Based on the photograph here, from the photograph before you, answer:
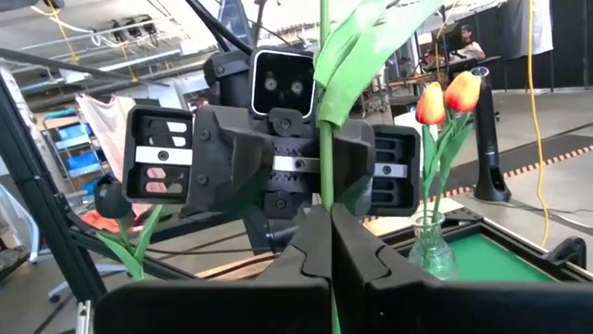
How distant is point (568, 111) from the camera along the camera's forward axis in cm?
391.7

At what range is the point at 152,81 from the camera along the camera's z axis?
15.182 ft

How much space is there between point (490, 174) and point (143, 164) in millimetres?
2665

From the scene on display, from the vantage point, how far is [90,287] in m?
0.506

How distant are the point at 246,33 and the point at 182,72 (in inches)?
174.92

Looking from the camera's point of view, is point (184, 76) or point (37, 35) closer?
point (37, 35)

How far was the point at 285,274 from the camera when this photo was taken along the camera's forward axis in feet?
0.199

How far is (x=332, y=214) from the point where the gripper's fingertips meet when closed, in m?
0.013

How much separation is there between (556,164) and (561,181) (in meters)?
0.374

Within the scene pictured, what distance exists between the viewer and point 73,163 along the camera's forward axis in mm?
4238

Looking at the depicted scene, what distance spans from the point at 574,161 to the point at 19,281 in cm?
540.7

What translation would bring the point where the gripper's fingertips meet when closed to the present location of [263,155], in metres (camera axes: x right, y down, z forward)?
(-0.027, -0.024, 0.020)

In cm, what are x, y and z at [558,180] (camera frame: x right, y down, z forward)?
(204.3, 9.1, 235.2)

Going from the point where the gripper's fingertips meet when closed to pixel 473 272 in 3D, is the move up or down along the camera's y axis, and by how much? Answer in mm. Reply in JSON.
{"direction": "down", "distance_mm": 153}

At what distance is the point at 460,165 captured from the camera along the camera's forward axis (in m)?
3.151

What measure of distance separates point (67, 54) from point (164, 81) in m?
1.241

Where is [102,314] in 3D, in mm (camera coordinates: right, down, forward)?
(-24, 17, 36)

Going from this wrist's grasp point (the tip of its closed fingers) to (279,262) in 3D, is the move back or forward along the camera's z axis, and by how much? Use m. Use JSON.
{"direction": "back", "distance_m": 0.044}

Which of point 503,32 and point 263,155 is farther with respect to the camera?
point 503,32

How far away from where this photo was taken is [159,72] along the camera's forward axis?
4639 mm

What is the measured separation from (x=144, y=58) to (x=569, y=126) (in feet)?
18.627

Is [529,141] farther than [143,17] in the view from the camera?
No

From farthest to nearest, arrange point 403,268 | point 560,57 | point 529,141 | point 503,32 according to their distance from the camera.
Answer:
1. point 560,57
2. point 503,32
3. point 529,141
4. point 403,268

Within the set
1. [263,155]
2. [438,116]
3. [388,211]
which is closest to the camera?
[263,155]

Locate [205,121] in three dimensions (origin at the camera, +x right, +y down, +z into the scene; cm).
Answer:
(-5.1, -2.5, 15.8)

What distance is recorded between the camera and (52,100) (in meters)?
4.184

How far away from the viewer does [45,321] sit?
2.215 m
